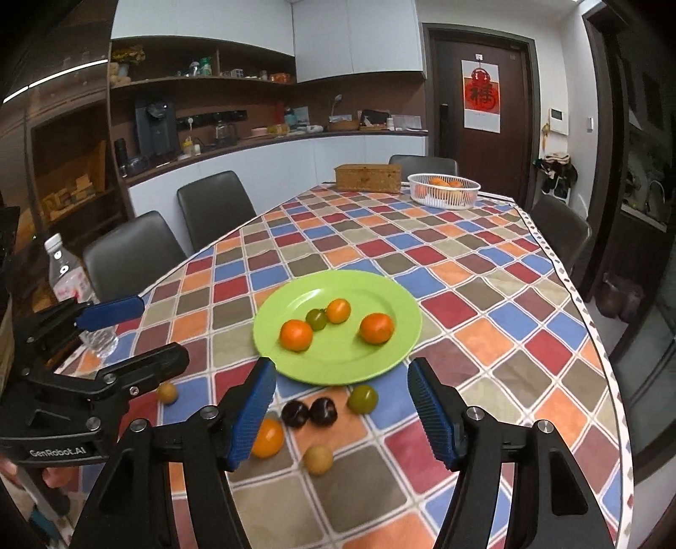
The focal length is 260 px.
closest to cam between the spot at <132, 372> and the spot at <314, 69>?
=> The spot at <132, 372>
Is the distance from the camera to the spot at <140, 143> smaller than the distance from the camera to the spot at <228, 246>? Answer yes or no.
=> No
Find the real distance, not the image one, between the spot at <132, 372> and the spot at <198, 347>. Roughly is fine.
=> Approximately 261 millimetres
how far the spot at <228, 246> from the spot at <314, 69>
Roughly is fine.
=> Approximately 1854 millimetres
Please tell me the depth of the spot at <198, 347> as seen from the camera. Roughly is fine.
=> Approximately 326 millimetres
